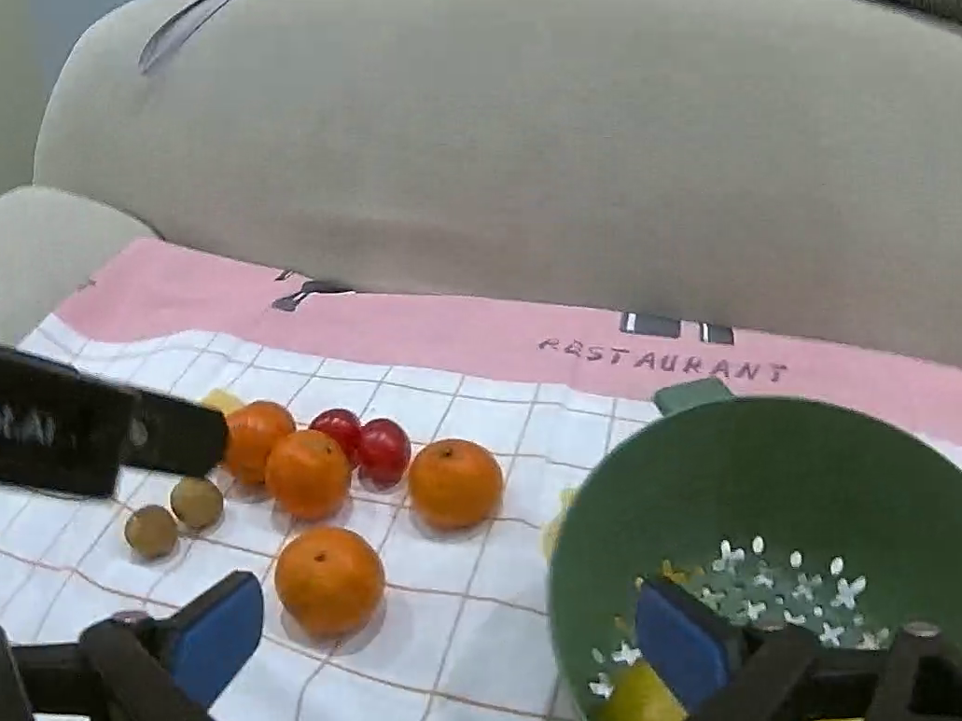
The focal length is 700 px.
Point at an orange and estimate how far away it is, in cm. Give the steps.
Location: (329, 575)
Edges: (290, 541), (368, 619)
Apparent size = √((368 − 290)² + (619 − 541)²) = 110 px
Real size ≈ 4.7 cm
Depth = focal length × real size ÷ apparent size = 700 × 4.7 ÷ 110 = 29.9 cm
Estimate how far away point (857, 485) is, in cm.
27.6
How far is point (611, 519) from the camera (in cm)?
26.6
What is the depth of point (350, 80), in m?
0.535
